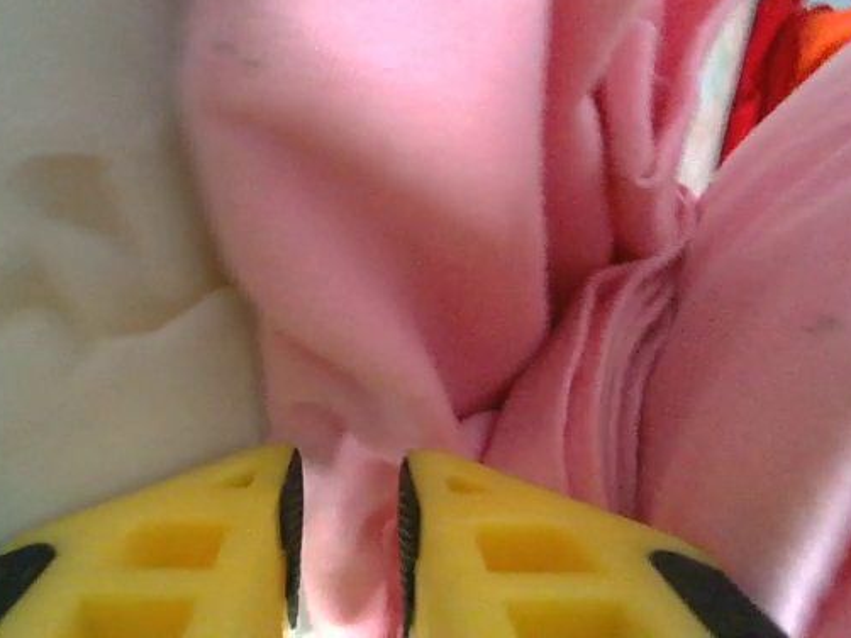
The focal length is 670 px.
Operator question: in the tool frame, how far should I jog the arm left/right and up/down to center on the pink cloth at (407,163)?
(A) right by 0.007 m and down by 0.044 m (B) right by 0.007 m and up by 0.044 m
B
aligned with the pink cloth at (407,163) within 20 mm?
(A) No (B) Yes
A
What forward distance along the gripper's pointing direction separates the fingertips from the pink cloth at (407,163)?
0.009 m
